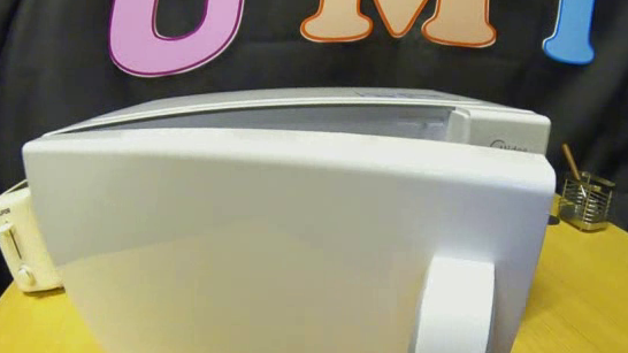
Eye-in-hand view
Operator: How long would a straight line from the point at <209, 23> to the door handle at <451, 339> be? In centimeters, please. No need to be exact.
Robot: Around 64 cm, point to point.
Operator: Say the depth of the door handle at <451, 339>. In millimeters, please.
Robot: Its depth is about 78 mm.
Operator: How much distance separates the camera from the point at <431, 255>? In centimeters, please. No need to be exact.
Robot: Roughly 10 cm from the viewpoint.
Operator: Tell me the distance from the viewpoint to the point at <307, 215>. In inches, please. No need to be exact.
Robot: About 4 in from the camera.
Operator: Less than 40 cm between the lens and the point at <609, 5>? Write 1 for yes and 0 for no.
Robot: 0
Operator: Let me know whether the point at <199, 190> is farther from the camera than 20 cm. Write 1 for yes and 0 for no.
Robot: 0
